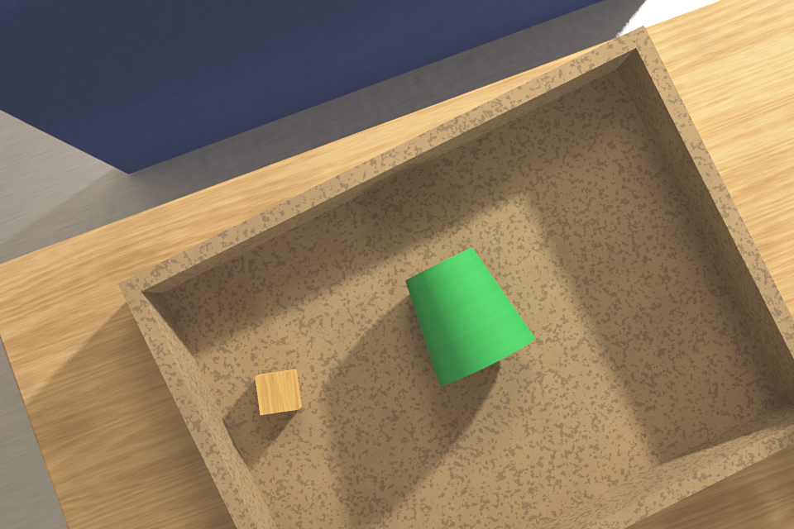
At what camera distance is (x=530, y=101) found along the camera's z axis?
79.9 cm

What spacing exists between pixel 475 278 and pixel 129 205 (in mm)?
981

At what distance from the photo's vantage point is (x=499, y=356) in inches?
30.74

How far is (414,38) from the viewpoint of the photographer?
147.6 cm

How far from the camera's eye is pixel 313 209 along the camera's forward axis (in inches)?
31.69

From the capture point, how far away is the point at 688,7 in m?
1.680

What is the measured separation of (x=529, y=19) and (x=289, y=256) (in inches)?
34.50

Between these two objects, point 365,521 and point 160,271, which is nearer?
point 160,271

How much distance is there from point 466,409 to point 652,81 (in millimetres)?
271

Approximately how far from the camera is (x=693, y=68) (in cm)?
86.7

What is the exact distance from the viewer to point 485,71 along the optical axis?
167.6 cm

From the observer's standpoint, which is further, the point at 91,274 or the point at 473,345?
the point at 91,274

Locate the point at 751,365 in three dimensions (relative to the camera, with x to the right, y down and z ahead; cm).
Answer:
(26.2, 7.5, 85.6)

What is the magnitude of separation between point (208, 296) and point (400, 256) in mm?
145

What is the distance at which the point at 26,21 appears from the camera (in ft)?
3.005

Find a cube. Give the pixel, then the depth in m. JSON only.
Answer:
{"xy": [278, 392], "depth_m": 0.827}

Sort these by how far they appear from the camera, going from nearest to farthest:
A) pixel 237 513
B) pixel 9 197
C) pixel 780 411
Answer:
1. pixel 237 513
2. pixel 780 411
3. pixel 9 197

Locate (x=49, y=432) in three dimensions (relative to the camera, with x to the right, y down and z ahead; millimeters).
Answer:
(-257, 124, 856)
